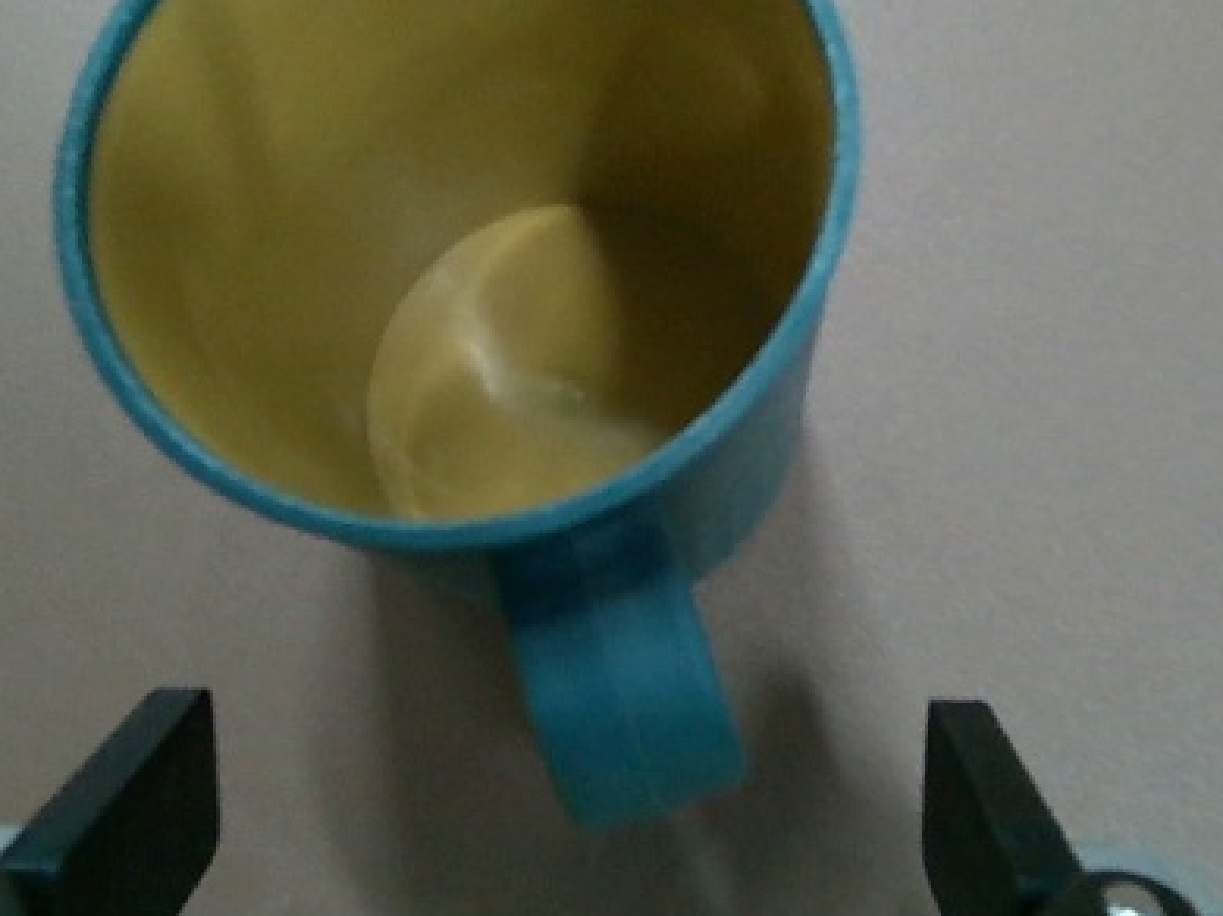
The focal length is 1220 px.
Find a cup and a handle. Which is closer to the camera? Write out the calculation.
Cup: at (456, 174), depth ≈ 20.0 cm
Handle: at (628, 707), depth ≈ 11.1 cm
Comparison: 11.1 < 20.0
Answer: handle
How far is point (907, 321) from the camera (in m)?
0.212
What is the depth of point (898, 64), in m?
0.230
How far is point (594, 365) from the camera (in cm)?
21.3
